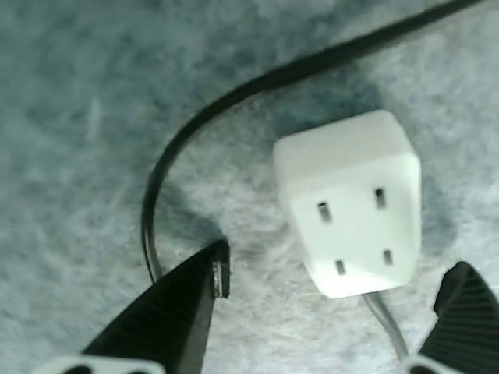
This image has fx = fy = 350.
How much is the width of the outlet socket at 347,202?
3.2 centimetres
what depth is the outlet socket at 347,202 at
8.4 centimetres
